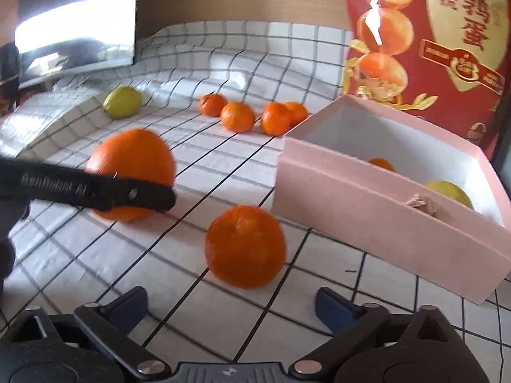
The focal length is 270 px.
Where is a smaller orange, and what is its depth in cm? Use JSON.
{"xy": [211, 104], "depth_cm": 37.4}
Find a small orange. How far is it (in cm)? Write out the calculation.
Pixel: (245, 245)
Opposite edges: (245, 205), (245, 288)
Size in the image = 288 - 205 = 83 px
True size ~ 4.6 cm
Distance from the camera = focal length * true size / size in the image = 270 * 4.6 / 83 = 15.0 cm
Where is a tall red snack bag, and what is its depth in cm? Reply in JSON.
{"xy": [422, 44], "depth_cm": 19.6}
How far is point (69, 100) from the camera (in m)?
0.433
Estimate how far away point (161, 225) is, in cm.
20.6
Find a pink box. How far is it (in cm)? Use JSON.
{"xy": [326, 189], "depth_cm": 17.4}
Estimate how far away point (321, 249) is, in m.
0.184
